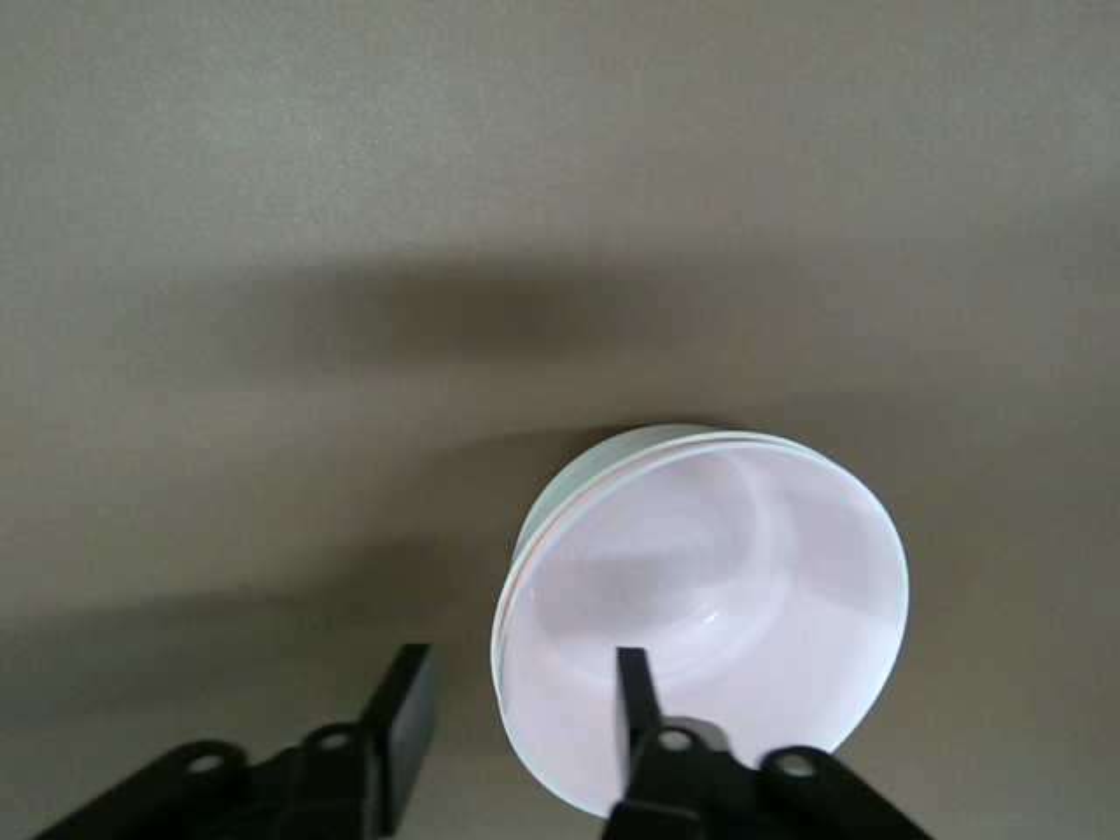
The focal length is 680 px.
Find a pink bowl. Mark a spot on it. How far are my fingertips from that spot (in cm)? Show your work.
Where the fingertips would meet: pixel (522, 684), depth ≈ 16.4 cm
Pink bowl: pixel (700, 613), depth ≈ 24.0 cm
Forward = object depth − fingertip depth = 24.0 − 16.4 = 7.6 cm
Right of the fingertips ≈ 5.8 cm
Down from the fingertips ≈ 0.4 cm
Total distance = √(forward² + right² + down²) = √(7.6² + 5.8² + 0.4²) = 9.6 cm
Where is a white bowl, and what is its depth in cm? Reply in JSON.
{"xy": [604, 469], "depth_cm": 18.4}
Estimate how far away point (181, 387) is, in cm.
18.9
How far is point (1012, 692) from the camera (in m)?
0.289
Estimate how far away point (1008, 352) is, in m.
0.238
